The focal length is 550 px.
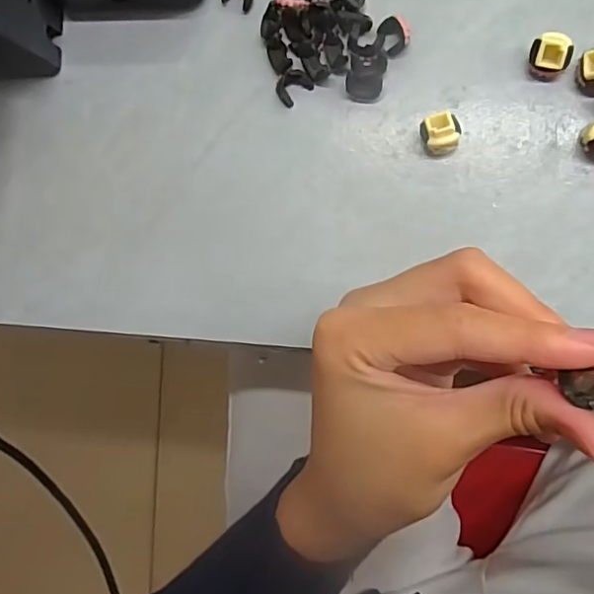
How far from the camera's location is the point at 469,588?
1.220ft

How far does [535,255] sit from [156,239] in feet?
0.554

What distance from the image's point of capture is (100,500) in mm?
1095

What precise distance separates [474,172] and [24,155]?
214mm

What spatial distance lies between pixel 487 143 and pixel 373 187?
5.3 cm

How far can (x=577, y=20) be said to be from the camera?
8.38 inches

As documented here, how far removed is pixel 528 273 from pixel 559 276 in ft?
0.041

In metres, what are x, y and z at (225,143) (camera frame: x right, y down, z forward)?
(-0.032, -0.071, 0.252)

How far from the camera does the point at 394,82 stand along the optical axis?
23.2cm

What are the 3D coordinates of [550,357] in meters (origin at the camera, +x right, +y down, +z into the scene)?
(0.069, 0.016, 0.146)

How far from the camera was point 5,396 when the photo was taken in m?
0.988

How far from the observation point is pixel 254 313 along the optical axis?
0.802 feet

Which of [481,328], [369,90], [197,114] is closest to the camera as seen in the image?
[481,328]

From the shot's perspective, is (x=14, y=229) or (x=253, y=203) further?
(x=14, y=229)

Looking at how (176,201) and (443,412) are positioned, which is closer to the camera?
(443,412)

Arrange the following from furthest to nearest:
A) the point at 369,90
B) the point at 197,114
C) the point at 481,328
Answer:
the point at 197,114
the point at 369,90
the point at 481,328

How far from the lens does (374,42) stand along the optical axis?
0.230m

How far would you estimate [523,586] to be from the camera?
1.292ft

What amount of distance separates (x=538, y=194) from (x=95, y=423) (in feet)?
3.352

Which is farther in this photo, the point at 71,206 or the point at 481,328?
the point at 71,206

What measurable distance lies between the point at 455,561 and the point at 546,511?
80 mm

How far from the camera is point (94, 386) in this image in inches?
42.31

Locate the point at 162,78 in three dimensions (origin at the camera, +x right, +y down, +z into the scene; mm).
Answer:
(-63, -104, 257)
